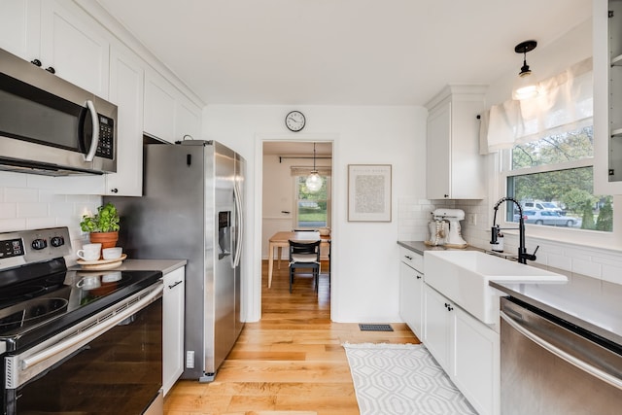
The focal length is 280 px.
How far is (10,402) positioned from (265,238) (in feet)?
18.7

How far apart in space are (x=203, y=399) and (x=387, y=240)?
2.16 meters

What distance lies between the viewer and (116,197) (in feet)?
6.65

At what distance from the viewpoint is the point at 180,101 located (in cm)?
251

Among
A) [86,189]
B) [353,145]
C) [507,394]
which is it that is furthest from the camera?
[353,145]

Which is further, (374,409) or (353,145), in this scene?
(353,145)

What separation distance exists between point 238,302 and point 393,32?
2.51 m

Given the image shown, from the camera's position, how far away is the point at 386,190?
3.01m

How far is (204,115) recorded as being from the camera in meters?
3.00

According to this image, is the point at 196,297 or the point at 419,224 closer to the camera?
the point at 196,297

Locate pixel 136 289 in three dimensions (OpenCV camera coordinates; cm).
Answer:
(-87, 41, 137)

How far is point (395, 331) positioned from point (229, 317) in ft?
5.38

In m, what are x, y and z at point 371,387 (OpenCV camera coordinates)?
(0.44, 1.29, 1.98)

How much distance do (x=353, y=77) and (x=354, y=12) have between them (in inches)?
31.3

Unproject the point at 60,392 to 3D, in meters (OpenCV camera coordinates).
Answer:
(-0.88, 0.65, 0.97)

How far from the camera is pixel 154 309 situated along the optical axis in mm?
1541

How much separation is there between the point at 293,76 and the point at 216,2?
0.92 meters

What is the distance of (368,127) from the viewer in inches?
119

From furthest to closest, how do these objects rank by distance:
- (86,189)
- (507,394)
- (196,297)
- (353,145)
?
(353,145), (196,297), (86,189), (507,394)

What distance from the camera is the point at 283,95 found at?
9.01 ft

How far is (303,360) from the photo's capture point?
2311 millimetres

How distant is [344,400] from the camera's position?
6.06 ft

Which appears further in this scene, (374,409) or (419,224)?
(419,224)
